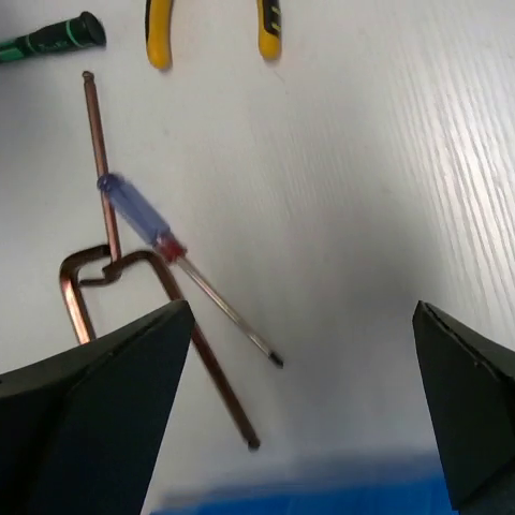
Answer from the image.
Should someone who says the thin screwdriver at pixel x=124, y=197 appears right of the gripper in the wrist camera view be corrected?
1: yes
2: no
1
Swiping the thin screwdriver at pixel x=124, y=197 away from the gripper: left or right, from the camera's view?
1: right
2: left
2
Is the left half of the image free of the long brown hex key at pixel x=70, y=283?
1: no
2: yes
1
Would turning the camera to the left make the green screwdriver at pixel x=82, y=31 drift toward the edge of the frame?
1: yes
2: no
2
